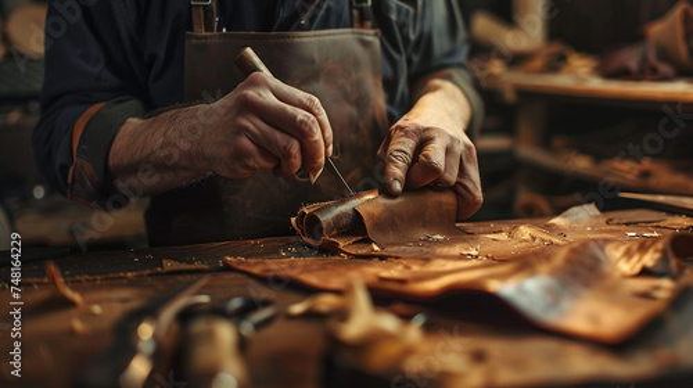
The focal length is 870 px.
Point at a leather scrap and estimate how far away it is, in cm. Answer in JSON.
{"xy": [63, 286], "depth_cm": 86.9}
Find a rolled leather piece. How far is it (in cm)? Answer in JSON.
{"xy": [380, 218], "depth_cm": 106.5}
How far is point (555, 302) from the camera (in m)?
0.788
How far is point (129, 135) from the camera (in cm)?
115.3
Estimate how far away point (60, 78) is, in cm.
124.7
